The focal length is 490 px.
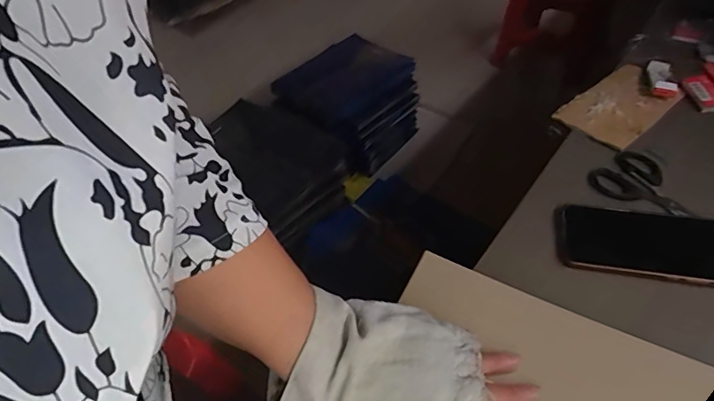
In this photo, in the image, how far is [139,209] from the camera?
0.163 meters

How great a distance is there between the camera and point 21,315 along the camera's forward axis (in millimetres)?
148

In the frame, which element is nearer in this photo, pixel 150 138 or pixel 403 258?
pixel 150 138

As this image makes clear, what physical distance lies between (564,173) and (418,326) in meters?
0.299

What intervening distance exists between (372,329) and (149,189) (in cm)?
21.0

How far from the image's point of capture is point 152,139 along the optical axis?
0.575 feet

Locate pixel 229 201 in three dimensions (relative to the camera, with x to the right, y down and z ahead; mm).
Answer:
(-81, 1, 315)

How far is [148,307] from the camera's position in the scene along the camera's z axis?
0.165m

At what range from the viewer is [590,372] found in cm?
43.0

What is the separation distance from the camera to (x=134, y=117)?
0.170 meters

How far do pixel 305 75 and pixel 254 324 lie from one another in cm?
175.8

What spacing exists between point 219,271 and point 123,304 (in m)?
0.147

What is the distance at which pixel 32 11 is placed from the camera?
0.146m

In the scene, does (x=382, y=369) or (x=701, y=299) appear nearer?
(x=382, y=369)

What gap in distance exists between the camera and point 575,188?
1.805 feet

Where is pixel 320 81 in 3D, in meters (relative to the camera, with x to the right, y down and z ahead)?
(-0.141, -0.461, 1.932)

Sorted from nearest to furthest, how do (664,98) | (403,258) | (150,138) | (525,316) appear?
(150,138)
(525,316)
(664,98)
(403,258)

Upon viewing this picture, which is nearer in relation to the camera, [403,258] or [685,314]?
[685,314]

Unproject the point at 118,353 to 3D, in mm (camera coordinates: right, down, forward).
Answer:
(-79, 51, 164)

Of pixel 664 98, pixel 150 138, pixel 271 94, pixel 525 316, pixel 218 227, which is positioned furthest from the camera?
pixel 271 94

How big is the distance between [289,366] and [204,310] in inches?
2.58

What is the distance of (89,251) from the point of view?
149mm

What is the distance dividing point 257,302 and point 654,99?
22.95 inches
